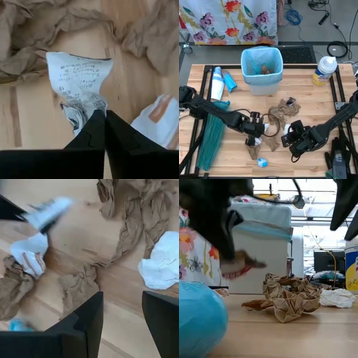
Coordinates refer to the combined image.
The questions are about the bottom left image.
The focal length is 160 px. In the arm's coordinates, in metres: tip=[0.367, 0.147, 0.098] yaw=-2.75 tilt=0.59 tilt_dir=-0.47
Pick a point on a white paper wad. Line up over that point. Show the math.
White paper wad: at (171, 258)
Where the gripper would land: (149, 290)
Error right in the picture ≈ 0.028 m
Error up in the picture ≈ 0.036 m
Picture right, in the arm's axes = (cos(yaw), sin(yaw)) = (cos(-2.75), sin(-2.75)) = (-0.924, -0.382)
Picture up, in the arm's axes = (-sin(yaw), cos(yaw)) = (0.382, -0.924)
Move = error right * picture right + error up * picture up = 0.028 * (-0.924, -0.382) + 0.036 * (0.382, -0.924) = (-0.012, -0.044) m
Target = tip + move = (0.367, 0.147) + (-0.012, -0.044) = (0.355, 0.103) m
Length of the move = sqrt((-0.012)^2 + (-0.044)^2) = 0.046 m
Lined up to begin with (within 0.02 m)? 0.046 >= 0.02, so no
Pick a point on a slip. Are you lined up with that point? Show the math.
Slip: at (50, 209)
Where the gripper would land: (149, 290)
Error right in the picture ≈ -0.096 m
Error up in the picture ≈ 0.093 m
Picture right, in the arm's axes = (cos(yaw), sin(yaw)) = (cos(-2.75), sin(-2.75)) = (-0.924, -0.382)
Picture up, in the arm's axes = (-sin(yaw), cos(yaw)) = (0.382, -0.924)
Move = error right * picture right + error up * picture up = -0.096 * (-0.924, -0.382) + 0.093 * (0.382, -0.924) = (0.124, -0.049) m
Target = tip + move = (0.367, 0.147) + (0.124, -0.049) = (0.491, 0.098) m
Length of the move = sqrt(0.124^2 + (-0.049)^2) = 0.133 m
Lined up (within 0.02 m)? 0.133 >= 0.02, so no
